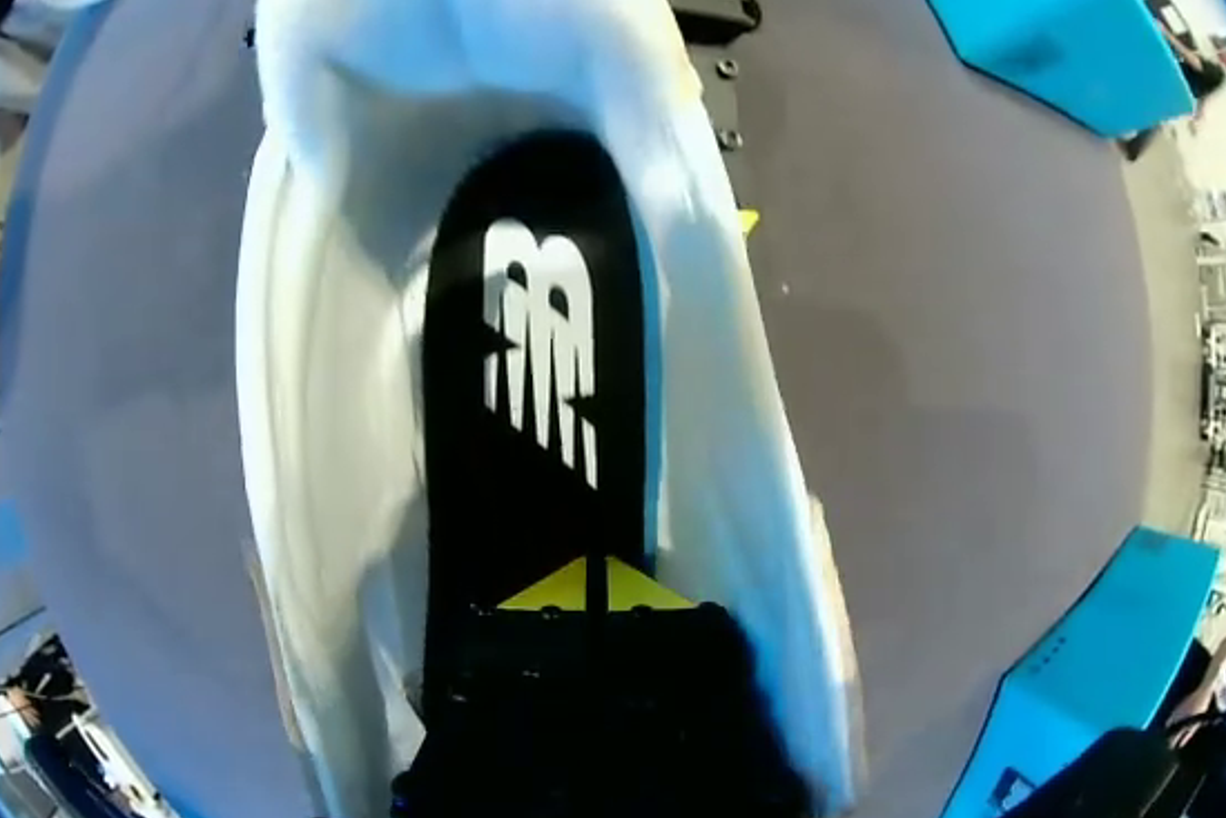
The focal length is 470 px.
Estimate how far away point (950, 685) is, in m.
0.180
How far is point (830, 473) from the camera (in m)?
0.158
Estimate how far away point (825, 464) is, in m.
0.158
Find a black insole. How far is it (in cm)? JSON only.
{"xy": [531, 362], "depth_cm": 10.3}
